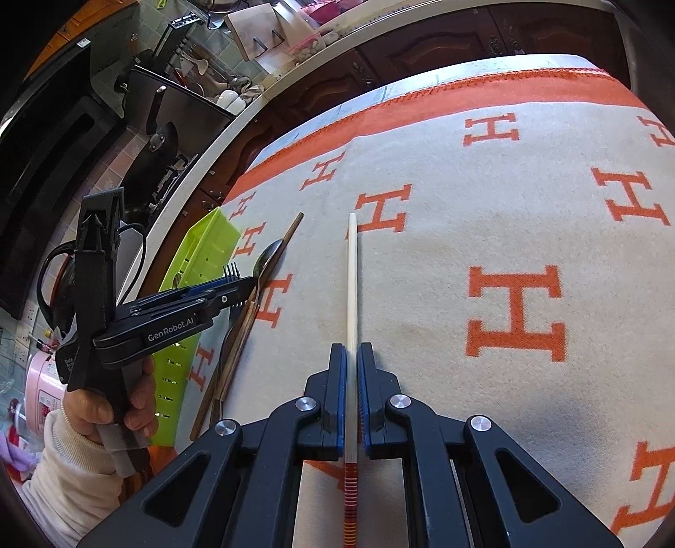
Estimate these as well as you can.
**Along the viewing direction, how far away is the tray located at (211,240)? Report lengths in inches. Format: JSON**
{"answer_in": 10.7}

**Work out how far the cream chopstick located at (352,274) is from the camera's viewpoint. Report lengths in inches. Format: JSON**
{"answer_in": 6.0}

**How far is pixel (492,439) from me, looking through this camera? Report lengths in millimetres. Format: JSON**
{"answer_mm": 56}

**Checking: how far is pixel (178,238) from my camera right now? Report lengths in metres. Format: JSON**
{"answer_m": 0.490}

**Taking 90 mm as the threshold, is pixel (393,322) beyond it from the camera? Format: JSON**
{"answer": true}

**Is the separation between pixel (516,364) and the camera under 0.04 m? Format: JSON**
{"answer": false}

